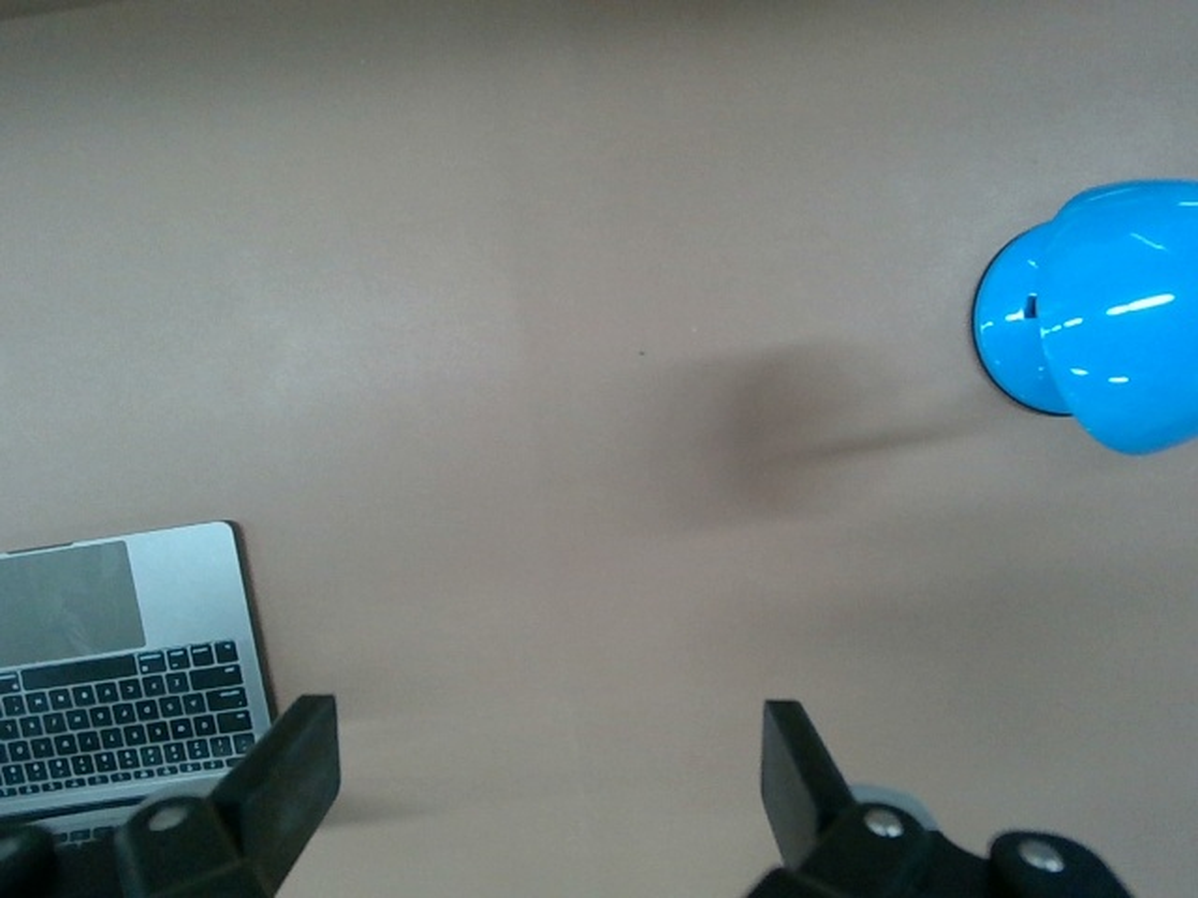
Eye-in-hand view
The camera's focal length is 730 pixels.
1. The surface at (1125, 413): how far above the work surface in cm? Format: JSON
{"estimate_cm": 23.7}
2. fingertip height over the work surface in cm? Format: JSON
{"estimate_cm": 38.2}
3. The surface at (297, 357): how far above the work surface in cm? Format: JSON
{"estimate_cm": 0.0}
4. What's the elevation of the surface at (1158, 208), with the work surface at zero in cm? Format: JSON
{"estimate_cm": 23.3}
